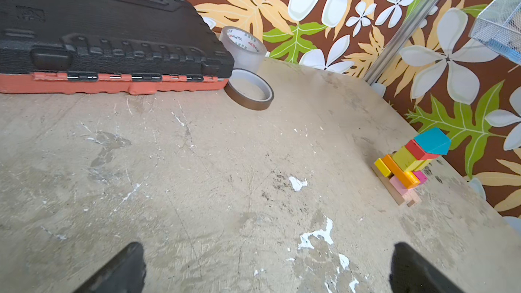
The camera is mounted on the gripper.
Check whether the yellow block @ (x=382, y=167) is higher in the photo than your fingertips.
Yes.
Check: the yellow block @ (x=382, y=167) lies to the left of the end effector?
No.
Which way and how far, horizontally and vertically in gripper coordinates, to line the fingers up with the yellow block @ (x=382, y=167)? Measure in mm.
201 right, then 178 down
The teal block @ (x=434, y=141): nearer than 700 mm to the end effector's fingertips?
Yes.
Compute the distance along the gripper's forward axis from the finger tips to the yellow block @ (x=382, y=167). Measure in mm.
282
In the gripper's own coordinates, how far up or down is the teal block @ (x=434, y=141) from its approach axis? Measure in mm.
119 down
